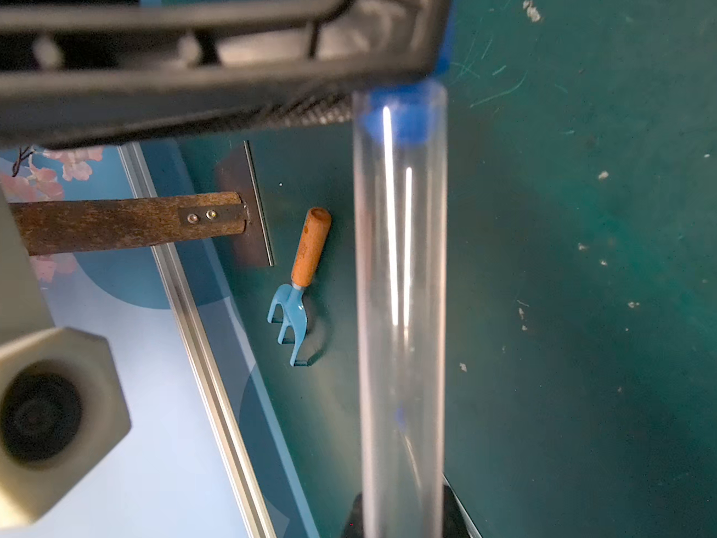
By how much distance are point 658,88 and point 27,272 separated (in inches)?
7.77

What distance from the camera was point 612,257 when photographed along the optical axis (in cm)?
15.5

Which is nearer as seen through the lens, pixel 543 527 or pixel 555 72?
pixel 555 72

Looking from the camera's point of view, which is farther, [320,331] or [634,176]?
[320,331]

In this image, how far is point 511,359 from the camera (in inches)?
8.30

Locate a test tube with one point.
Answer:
[401, 300]

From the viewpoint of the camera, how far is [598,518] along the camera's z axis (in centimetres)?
18.3

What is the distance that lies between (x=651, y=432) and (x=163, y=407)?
1.842 feet

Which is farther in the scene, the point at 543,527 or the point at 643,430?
the point at 543,527

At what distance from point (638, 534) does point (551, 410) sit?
6.7 centimetres

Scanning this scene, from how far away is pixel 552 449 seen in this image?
0.199 metres

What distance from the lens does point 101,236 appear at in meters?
0.393

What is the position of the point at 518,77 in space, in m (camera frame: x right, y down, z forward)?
(0.079, -0.087, 0.176)

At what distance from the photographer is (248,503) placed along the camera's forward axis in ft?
1.655

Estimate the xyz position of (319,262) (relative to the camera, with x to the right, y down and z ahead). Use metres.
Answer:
(-0.037, -0.005, 0.375)

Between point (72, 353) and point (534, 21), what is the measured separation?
20.2 centimetres

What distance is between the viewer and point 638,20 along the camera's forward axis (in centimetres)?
13.4

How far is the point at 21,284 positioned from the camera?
0.253 ft
